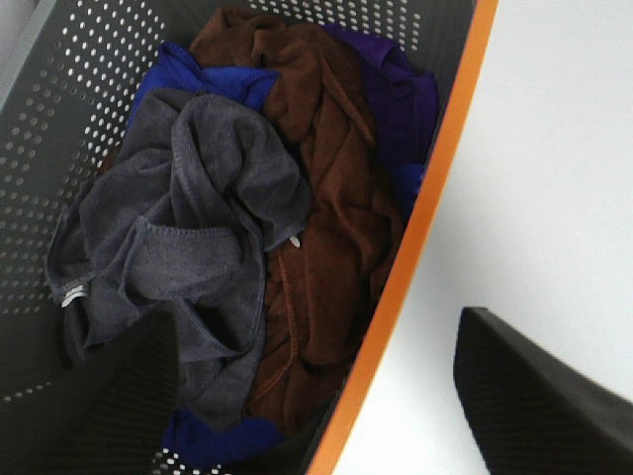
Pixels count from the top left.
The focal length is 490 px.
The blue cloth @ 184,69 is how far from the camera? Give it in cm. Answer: 37.4cm.
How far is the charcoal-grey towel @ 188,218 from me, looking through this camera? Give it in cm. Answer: 33.7cm.
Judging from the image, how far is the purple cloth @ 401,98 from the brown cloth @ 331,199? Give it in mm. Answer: 118mm.
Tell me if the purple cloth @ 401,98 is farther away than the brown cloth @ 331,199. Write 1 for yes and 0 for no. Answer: 1
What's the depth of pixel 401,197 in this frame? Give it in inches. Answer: 14.3in.
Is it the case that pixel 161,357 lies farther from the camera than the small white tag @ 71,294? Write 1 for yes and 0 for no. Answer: 0
